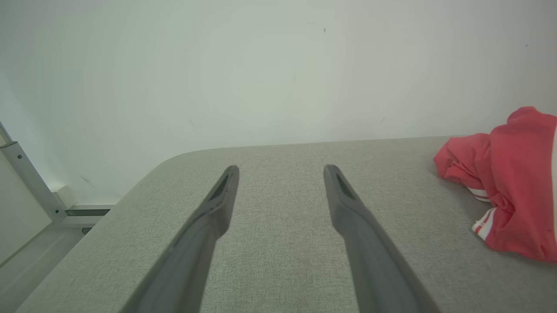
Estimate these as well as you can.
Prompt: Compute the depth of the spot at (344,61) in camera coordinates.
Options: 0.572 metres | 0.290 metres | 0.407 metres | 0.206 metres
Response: 0.572 metres

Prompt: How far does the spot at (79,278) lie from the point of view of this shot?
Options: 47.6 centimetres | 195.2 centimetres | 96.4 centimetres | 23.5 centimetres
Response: 23.5 centimetres

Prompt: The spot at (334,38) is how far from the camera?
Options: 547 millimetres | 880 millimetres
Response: 547 millimetres

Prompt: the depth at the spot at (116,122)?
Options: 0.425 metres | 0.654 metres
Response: 0.654 metres

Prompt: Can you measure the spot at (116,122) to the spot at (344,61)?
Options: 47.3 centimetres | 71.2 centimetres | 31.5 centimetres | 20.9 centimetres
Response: 71.2 centimetres

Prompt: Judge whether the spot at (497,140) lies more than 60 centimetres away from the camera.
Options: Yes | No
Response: No

